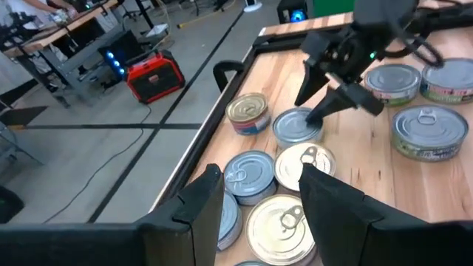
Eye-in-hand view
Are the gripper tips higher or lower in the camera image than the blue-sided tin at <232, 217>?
Higher
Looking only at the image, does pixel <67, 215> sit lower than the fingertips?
Yes
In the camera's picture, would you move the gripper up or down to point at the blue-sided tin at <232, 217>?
Down
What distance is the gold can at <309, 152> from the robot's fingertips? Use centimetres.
Roughly 26.2 centimeters
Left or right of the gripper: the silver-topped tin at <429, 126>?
Right
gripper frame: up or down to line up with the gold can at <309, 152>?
Down
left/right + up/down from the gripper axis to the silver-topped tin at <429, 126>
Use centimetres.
25.5 centimeters right, 4.6 centimeters down
